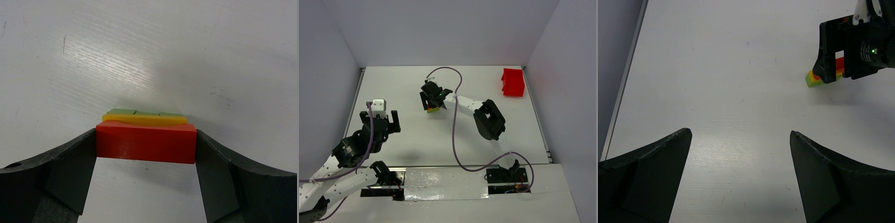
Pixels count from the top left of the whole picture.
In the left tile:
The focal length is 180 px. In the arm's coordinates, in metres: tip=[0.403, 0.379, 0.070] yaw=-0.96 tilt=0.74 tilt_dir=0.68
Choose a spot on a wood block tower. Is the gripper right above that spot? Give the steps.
Wood block tower: at (145, 139)
Going straight down, the gripper lands at: (145, 133)
Error right in the image ≈ 0.002 m
Error up in the image ≈ 0.000 m
Image right, in the arm's axes = (cos(yaw), sin(yaw)) = (cos(-0.96), sin(-0.96)) = (0.574, -0.819)
Image up, in the arm's axes = (-sin(yaw), cos(yaw)) = (0.819, 0.574)
Move = error right × image right + error up × image up = 0.002 × (0.574, -0.819) + 0.000 × (0.819, 0.574) = (0.001, -0.002) m
Goal = tip + move = (0.403, 0.379) + (0.001, -0.002) = (0.404, 0.377) m
Distance to move = √(0.001² + (-0.002)²) = 0.002 m
Lined up (within 0.02 m)? 0.002 < 0.02, so yes
